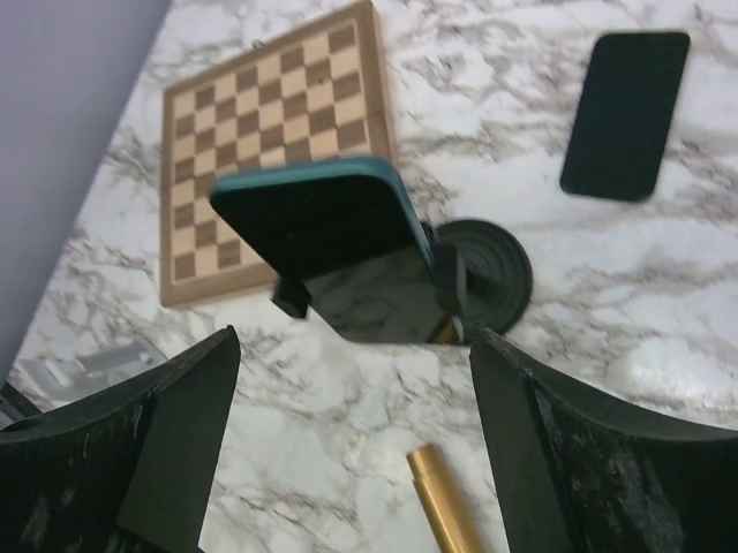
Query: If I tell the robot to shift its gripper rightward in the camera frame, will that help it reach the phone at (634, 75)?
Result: yes
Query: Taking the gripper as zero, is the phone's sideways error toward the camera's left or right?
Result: right
